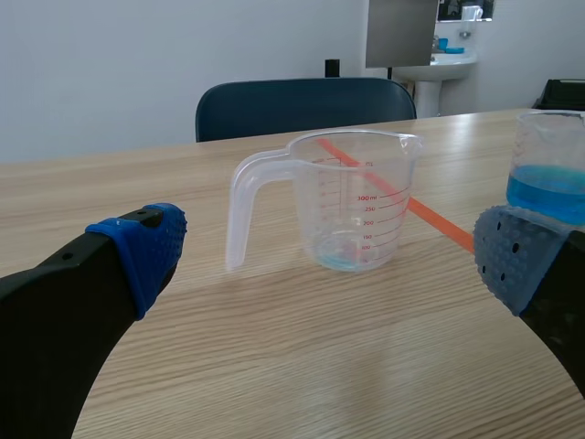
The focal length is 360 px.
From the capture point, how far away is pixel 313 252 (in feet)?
0.897

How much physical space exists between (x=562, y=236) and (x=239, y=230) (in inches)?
7.90

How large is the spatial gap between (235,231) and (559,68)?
8.864ft

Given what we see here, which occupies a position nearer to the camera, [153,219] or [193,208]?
[153,219]

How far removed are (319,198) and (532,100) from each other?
264.1cm

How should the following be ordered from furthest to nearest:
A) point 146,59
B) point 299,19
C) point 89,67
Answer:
point 299,19, point 146,59, point 89,67

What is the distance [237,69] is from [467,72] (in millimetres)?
1459

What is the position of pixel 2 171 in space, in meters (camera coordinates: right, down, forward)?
(-0.408, -0.076, 0.494)

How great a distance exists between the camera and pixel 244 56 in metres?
1.769

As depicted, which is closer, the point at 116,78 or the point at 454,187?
the point at 454,187

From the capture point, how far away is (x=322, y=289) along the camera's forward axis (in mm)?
252

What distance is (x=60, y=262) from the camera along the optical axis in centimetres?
7.2

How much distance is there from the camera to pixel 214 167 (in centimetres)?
48.5

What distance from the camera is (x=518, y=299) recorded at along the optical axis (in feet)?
0.295

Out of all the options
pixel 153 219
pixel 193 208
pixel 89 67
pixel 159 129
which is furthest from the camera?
pixel 159 129

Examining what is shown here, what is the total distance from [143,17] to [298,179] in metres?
1.601

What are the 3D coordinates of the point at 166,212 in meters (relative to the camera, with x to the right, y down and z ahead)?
(-0.036, -0.004, 0.100)

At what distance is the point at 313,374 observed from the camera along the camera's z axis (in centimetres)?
18.9

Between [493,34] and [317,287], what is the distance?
8.459 feet

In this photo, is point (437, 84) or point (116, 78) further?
point (437, 84)

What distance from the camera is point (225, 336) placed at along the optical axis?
214 mm

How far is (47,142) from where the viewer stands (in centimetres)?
142.8

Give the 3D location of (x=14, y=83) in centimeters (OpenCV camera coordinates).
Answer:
(-103.4, -52.3, 130.8)
